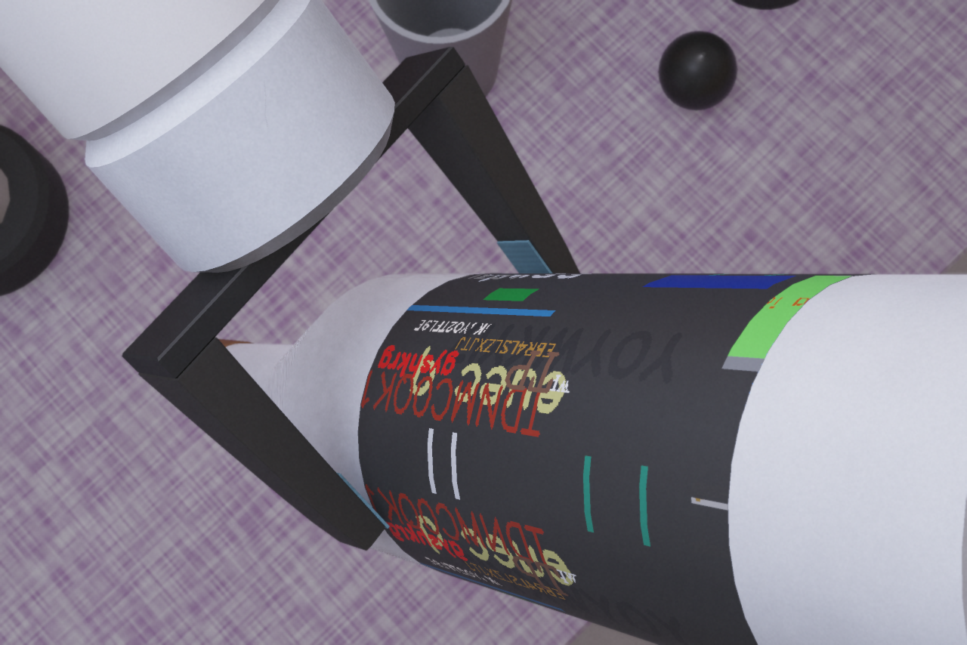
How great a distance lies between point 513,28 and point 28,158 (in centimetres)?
25.8

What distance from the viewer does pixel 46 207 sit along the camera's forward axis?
23.39 inches

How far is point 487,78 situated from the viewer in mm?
604

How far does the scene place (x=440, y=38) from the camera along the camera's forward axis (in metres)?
0.530

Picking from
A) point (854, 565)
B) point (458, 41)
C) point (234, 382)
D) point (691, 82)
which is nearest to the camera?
point (854, 565)

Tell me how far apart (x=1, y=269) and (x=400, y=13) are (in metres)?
0.233

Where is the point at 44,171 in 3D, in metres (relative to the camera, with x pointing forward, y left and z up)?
(0.598, 0.219, 0.076)

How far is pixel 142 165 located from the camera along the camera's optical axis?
232 millimetres

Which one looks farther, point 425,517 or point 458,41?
point 458,41

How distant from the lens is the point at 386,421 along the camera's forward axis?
269 mm

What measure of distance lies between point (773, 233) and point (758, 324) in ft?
1.391

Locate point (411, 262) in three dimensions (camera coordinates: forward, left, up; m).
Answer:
(0.615, 0.037, 0.031)

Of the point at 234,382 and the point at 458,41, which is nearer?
the point at 234,382

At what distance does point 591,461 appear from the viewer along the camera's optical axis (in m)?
0.217

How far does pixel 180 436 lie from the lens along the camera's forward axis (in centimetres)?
59.9

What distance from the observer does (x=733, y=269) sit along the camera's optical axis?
609 millimetres

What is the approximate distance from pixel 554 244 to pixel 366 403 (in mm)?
66
